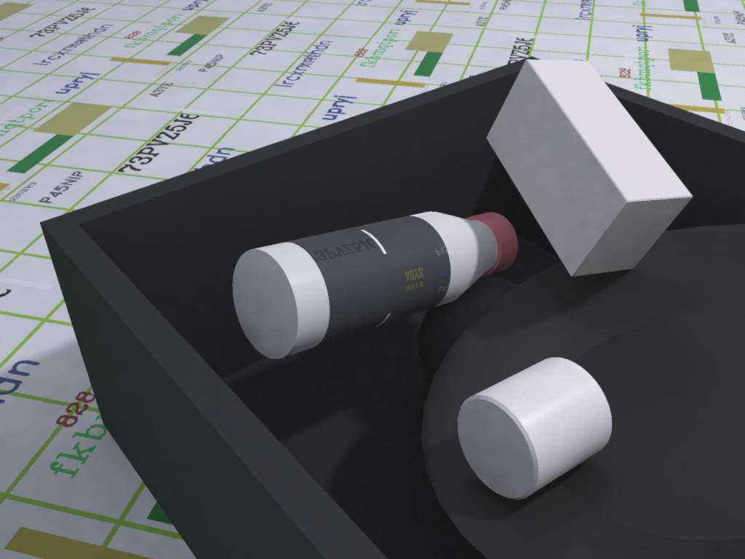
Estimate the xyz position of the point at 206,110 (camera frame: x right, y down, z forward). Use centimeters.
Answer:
(-15.2, -15.6, 70.7)

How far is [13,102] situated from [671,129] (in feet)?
1.974

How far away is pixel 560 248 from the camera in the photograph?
0.339m

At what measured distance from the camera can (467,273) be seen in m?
0.342

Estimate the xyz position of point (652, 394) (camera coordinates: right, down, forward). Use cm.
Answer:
(10.9, 4.5, 29.8)

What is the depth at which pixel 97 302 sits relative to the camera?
0.946 feet

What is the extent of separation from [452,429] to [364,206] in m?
0.159

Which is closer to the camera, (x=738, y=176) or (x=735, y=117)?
(x=738, y=176)

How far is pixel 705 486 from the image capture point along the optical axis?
0.840ft

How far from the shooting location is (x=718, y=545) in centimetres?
23.6

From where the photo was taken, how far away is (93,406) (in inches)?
15.75

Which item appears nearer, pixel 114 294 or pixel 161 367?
pixel 161 367

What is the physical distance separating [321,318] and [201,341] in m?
0.123

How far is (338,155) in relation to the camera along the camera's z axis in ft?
1.280

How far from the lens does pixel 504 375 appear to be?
0.325m

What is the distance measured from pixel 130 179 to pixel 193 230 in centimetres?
27.3

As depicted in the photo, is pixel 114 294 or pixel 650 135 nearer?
pixel 114 294
